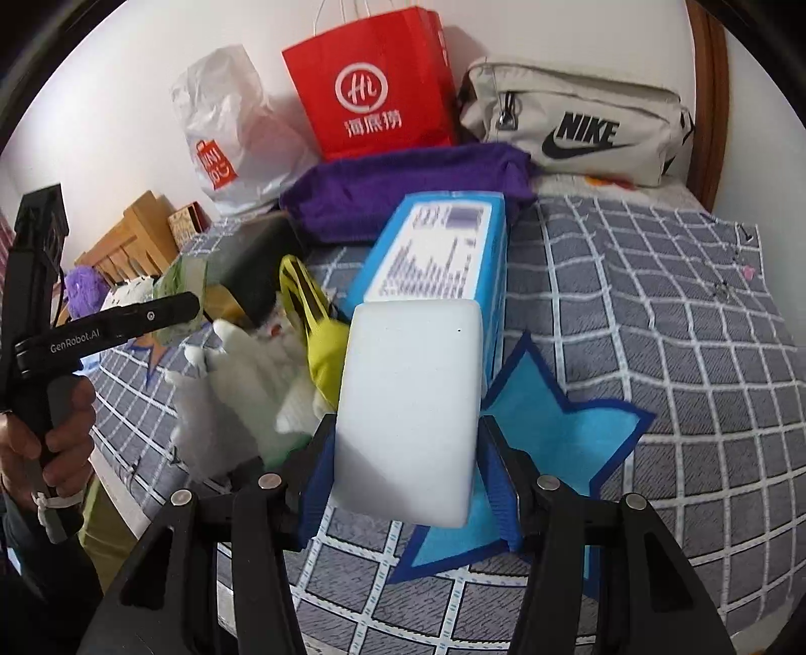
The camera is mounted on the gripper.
### How much is the width of the white sponge block?
5.0 centimeters

### What depth does the camera see the blue star near <575, 442> at?
15.0 centimeters

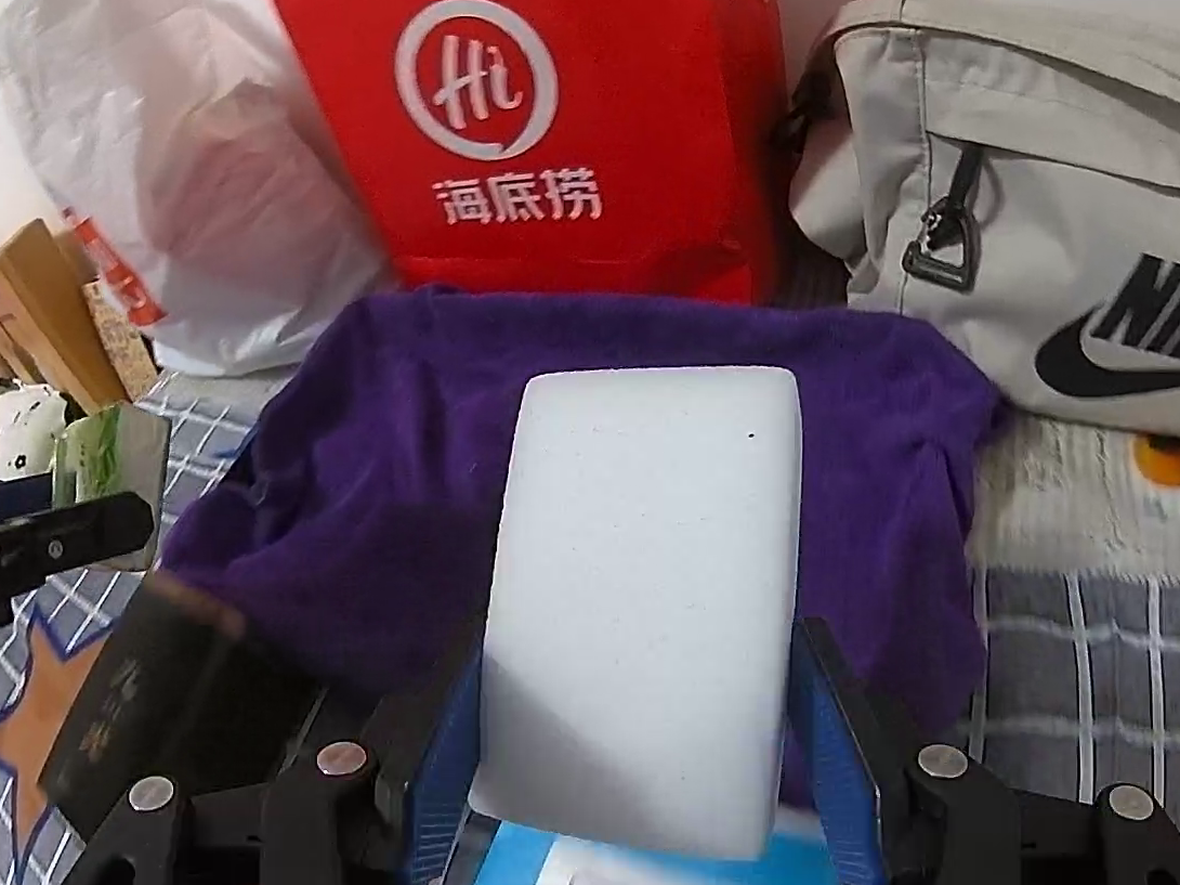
### How much is the width of the white foam sponge?
5.0 centimeters

### What depth does the camera see the white foam sponge at?
10.5 centimeters

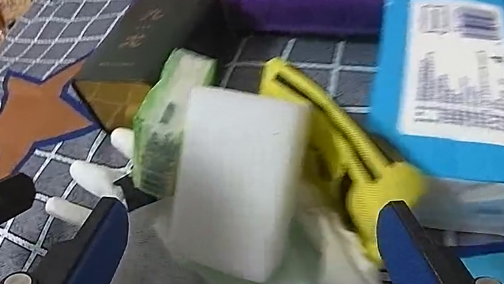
### What depth does the camera see the blue tissue pack at?
18.1 centimeters

